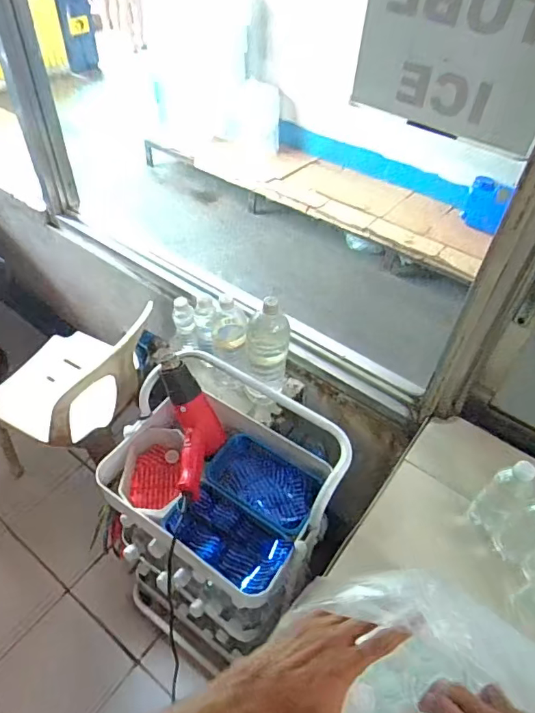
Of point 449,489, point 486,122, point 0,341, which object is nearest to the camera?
point 486,122

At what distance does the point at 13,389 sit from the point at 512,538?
4.449ft

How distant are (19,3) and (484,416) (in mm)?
1407

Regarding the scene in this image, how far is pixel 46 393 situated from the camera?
147.2 cm

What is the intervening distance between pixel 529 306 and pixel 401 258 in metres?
2.090

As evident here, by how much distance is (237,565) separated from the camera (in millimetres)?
879

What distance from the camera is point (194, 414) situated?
0.982 meters

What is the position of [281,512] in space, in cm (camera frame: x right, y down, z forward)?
(2.8, 30.7, 96.2)

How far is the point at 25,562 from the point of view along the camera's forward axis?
58.90 inches

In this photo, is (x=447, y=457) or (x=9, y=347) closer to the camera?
(x=447, y=457)

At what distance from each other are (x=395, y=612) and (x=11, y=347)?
198.5 centimetres

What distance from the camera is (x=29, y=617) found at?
140.5 cm

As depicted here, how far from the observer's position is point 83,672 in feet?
4.323

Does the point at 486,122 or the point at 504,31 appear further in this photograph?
the point at 486,122

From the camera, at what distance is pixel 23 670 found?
1.317 m

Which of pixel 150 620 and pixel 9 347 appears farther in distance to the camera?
pixel 9 347

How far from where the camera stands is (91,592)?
1450mm

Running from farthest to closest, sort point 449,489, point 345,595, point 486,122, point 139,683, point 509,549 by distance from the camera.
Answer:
1. point 139,683
2. point 449,489
3. point 509,549
4. point 486,122
5. point 345,595

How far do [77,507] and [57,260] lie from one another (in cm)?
84.5

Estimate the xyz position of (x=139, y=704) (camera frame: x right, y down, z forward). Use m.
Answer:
(-0.329, 0.891, 1.251)

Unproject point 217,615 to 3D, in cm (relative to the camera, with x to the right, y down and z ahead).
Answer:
(-10.3, 52.9, 99.7)

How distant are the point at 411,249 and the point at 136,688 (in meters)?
2.366

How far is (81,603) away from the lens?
143.6 centimetres
